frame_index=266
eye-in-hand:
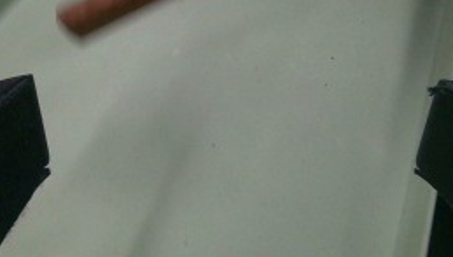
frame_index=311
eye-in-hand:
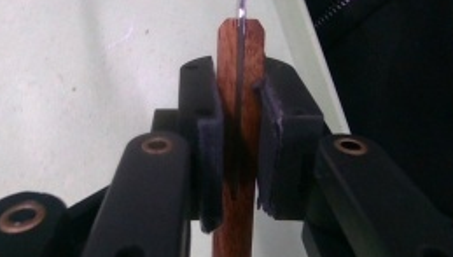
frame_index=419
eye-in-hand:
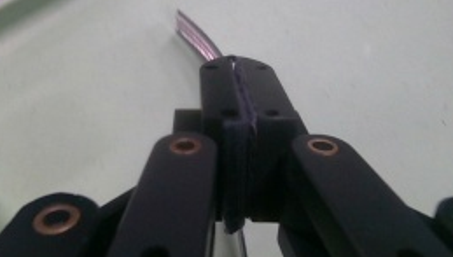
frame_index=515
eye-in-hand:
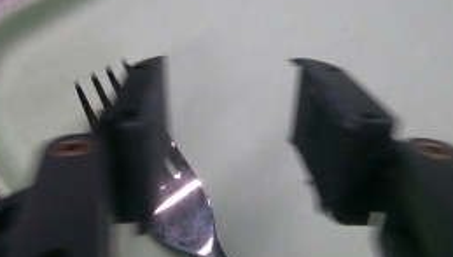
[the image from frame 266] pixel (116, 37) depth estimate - 22.0 cm.
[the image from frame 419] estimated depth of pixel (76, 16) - 15.1 cm.
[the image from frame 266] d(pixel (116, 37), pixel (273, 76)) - 9.7 cm.
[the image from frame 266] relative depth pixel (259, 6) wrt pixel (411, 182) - 3.4 cm.
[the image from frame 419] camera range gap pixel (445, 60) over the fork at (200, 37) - 3.6 cm.
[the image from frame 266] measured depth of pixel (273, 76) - 23.2 cm.
